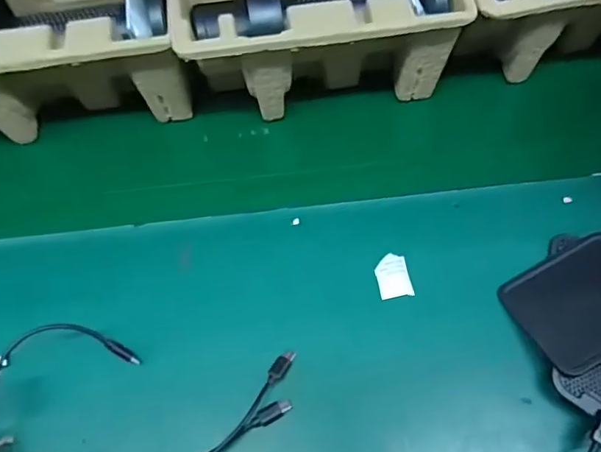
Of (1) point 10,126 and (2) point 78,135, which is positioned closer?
(1) point 10,126

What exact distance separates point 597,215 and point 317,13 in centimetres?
27.0

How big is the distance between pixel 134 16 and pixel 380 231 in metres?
0.26

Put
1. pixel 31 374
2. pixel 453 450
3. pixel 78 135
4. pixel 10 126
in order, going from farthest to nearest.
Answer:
1. pixel 78 135
2. pixel 10 126
3. pixel 31 374
4. pixel 453 450

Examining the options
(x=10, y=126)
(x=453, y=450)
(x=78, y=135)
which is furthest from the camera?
(x=78, y=135)

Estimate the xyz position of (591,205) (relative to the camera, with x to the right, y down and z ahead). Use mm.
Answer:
(235, -16, 414)

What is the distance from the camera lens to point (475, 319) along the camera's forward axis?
0.38 metres

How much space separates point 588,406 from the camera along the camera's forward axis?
337 millimetres

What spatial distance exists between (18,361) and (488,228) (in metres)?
0.36

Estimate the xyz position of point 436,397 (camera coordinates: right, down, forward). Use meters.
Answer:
(0.095, 0.118, 0.366)

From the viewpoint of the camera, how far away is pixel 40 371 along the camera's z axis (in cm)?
39.6

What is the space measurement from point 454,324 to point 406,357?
0.139 ft

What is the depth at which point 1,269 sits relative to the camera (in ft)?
1.48

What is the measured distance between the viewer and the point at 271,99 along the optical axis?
444 millimetres

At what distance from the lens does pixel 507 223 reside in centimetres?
41.4

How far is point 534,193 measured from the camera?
429 millimetres

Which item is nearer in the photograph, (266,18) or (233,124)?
(266,18)

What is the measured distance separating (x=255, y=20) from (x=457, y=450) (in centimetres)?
33.7

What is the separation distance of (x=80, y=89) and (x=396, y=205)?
0.29m

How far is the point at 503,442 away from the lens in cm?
34.7

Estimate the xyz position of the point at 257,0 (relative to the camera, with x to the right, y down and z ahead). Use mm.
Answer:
(-33, -172, 396)

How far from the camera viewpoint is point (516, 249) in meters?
0.40

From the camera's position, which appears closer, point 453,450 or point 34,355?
point 453,450
